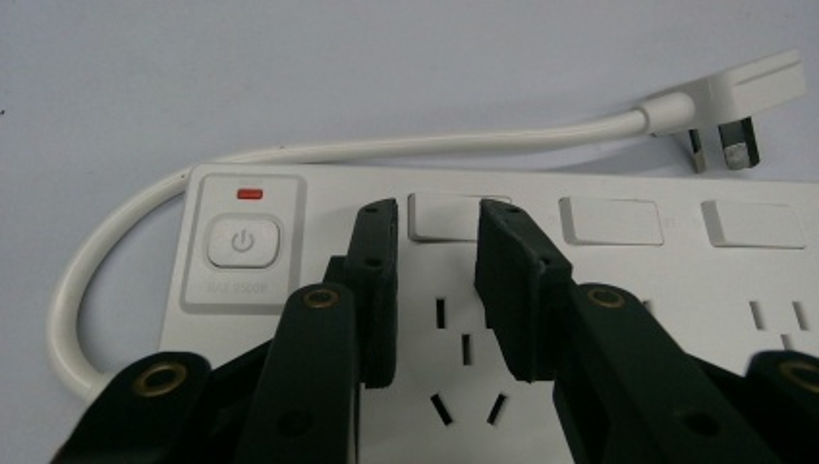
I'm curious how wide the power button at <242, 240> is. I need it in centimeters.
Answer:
1.8 centimeters, roughly.
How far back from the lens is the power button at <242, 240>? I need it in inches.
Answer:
Around 4.3 inches.
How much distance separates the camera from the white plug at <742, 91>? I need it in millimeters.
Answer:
Close to 130 millimeters.
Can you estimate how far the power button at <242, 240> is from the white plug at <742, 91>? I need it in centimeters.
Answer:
Approximately 15.7 centimeters.
